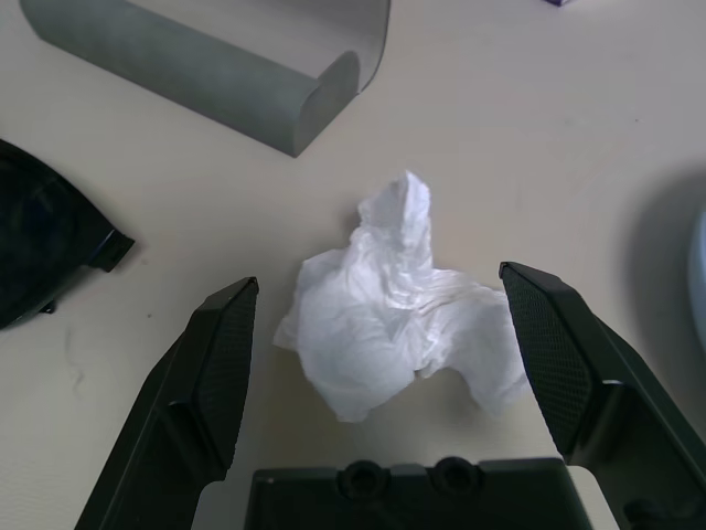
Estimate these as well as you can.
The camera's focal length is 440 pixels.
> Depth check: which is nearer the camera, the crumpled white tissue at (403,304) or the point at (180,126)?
That would be the crumpled white tissue at (403,304).
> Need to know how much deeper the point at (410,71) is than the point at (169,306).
I'd say 0.094 meters.
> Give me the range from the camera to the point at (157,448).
It's 0.075 meters away.
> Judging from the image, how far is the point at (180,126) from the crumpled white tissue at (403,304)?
It comes to 0.134 meters.
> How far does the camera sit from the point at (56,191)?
Roughly 0.141 meters.
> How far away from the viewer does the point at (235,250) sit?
I'd estimate 0.159 meters.
